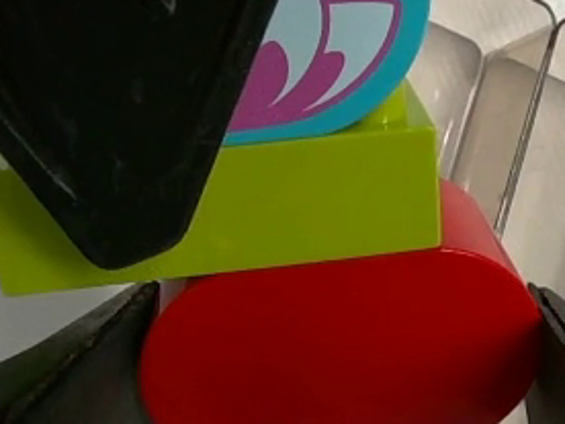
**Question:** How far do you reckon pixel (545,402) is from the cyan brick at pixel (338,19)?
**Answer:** 67 millimeters.

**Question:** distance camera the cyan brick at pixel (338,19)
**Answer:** 101 millimeters.

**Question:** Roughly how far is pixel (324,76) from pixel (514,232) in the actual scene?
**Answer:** 285 millimeters.

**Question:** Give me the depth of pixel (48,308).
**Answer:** 320 millimeters.

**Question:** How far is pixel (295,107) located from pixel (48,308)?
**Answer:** 238 millimeters.

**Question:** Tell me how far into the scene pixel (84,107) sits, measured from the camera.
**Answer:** 92 millimeters.

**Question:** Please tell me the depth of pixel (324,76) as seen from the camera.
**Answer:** 104 millimeters.

